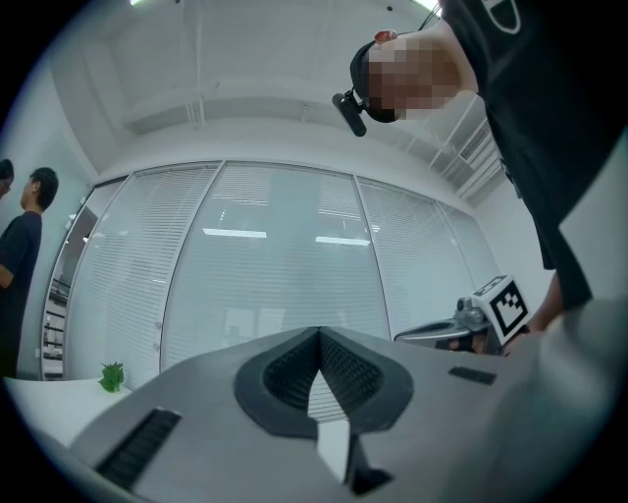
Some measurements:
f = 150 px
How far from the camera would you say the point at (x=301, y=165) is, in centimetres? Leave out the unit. 110.5
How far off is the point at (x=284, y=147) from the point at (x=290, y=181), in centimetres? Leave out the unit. 49.9
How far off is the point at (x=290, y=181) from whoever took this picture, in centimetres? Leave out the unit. 101.8
